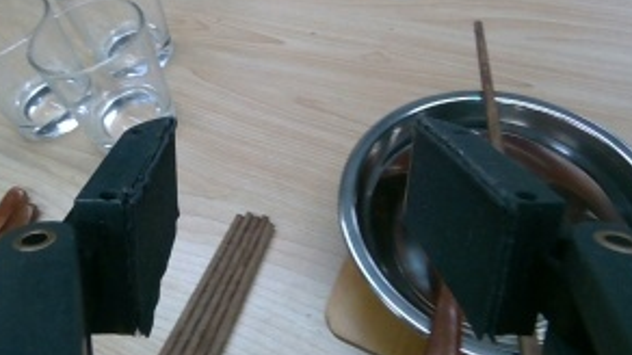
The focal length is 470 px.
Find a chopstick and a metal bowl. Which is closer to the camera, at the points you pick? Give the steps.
Chopstick: at (198, 340), depth ~ 23.3 cm
Metal bowl: at (397, 291), depth ~ 19.1 cm
Compare the depths: 19.1 < 23.3
Answer: metal bowl
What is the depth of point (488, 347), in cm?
17.0
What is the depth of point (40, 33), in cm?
29.4
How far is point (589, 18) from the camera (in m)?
0.333
